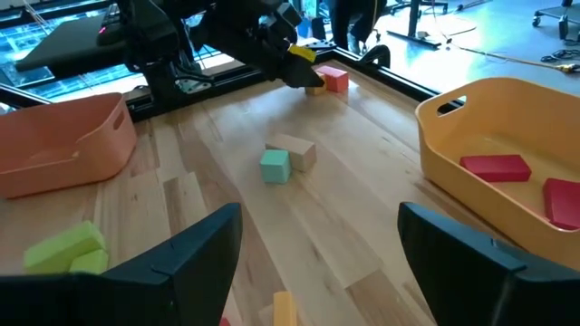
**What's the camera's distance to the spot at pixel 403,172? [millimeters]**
354 millimeters

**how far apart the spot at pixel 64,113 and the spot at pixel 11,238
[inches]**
8.4 inches

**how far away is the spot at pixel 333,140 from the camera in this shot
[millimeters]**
424 millimeters

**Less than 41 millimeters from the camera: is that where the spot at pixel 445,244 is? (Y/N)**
N

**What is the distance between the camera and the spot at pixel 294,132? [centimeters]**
45.5 centimeters

